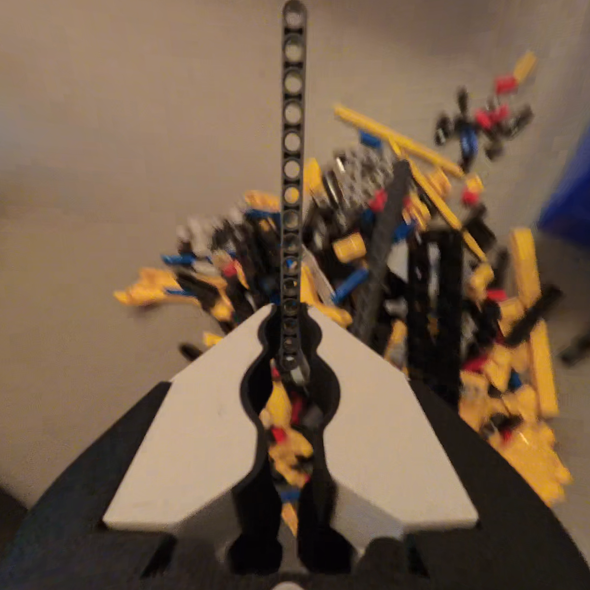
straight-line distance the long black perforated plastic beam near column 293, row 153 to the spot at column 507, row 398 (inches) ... 6.7
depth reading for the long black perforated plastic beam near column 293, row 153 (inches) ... 5.1
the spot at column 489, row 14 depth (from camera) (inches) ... 9.6
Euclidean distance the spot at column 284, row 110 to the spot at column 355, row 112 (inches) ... 5.3
